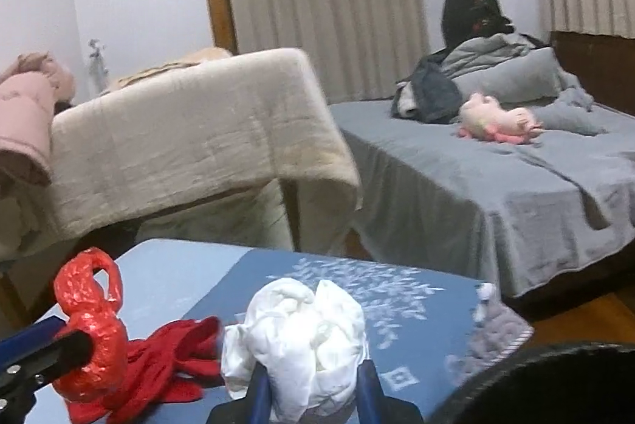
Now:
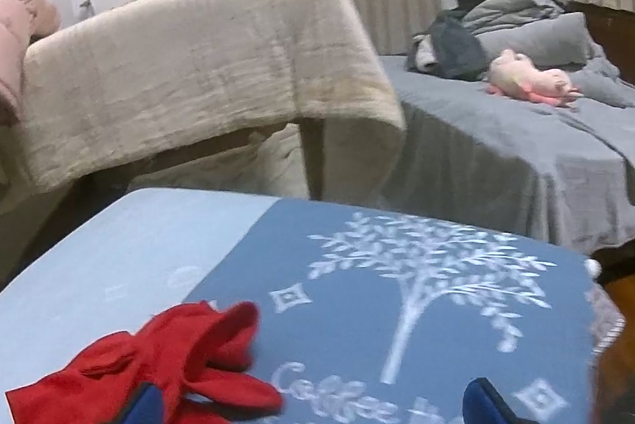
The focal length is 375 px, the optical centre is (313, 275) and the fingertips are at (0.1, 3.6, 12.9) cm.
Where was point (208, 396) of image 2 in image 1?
[190, 375]
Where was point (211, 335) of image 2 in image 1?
[191, 336]
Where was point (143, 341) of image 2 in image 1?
[151, 342]
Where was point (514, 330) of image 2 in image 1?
[393, 335]
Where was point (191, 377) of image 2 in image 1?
[180, 362]
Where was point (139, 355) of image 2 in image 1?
[148, 350]
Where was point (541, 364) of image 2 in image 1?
[406, 357]
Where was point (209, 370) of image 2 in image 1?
[192, 358]
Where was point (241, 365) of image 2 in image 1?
[212, 356]
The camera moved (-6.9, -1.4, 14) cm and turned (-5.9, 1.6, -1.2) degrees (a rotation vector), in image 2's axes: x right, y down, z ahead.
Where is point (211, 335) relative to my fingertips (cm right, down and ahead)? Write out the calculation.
In image 1: (191, 336)
Lens distortion: small
With the camera's turn undone = (191, 336) rotated by (5.9, -1.6, 1.2) degrees = (180, 295)
Shift in y = 295 - 335 = -40 px
Pixels from centre = 295 - 275 = 20 px
Depth = (focal length × move down - pixels from centre × move ahead) / shift = (375 × (-1.4) - 20 × 14) / (-40) = (-525 - 280) / (-40) = -805 / (-40) = 20.1 cm
Right of the camera ≈ -5.6 cm
Down from the camera ≈ 3.3 cm
From the fingertips = (right, down, depth) - fingertips = (-5.6, 3.3, 20.1) - (0.1, 3.6, 12.9) = (-5.7, -0.3, 7.2) cm
Would closing now pinch that exact spot? no
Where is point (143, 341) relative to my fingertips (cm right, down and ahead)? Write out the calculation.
In image 1: (151, 342)
Lens distortion: noticeable, but triangulation still works here
With the camera's turn undone = (151, 342) rotated by (5.9, -1.6, 1.2) degrees = (140, 300)
Shift in y = 300 - 341 = -41 px
Pixels from centre = 300 - 275 = 25 px
Depth = (focal length × move down - pixels from centre × move ahead) / shift = (375 × (-1.4) - 25 × 14) / (-41) = (-525 - 350) / (-41) = -875 / (-41) = 21.3 cm
Right of the camera ≈ -10.6 cm
Down from the camera ≈ 4.1 cm
From the fingertips = (right, down, depth) - fingertips = (-10.6, 4.1, 21.3) - (0.1, 3.6, 12.9) = (-10.7, 0.5, 8.4) cm
Would closing now pinch that exact spot? no
